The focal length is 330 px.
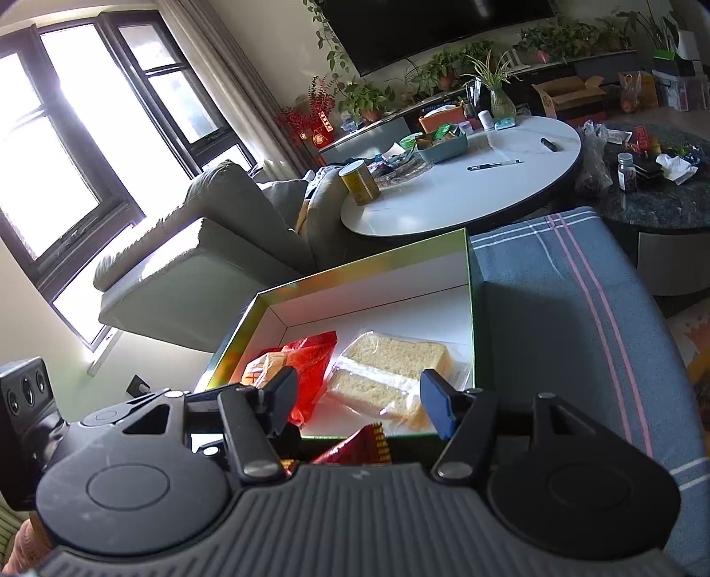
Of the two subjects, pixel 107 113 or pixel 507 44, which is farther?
pixel 507 44

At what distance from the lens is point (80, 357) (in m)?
0.816

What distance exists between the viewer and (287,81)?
80.32 inches

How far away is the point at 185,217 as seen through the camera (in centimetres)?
58.1

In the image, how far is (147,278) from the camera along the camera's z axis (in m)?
0.569

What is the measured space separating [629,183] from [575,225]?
17.43 inches

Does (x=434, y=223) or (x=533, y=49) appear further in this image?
(x=533, y=49)

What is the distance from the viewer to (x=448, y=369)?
254 mm

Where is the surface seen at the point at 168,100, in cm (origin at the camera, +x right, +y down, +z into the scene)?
(-120.8, -123.4, 157.0)

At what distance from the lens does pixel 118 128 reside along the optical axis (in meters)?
1.225

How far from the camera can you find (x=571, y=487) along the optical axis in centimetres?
4.3

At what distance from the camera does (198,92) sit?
1777mm

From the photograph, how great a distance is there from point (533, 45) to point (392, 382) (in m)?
2.456

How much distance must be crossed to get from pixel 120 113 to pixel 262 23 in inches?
49.87

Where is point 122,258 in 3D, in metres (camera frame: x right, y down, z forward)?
(-0.564, -0.087, 0.638)

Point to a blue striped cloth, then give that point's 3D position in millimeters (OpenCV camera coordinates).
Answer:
[568,310], at (180, 14, 241)

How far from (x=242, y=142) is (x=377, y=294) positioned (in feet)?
7.232
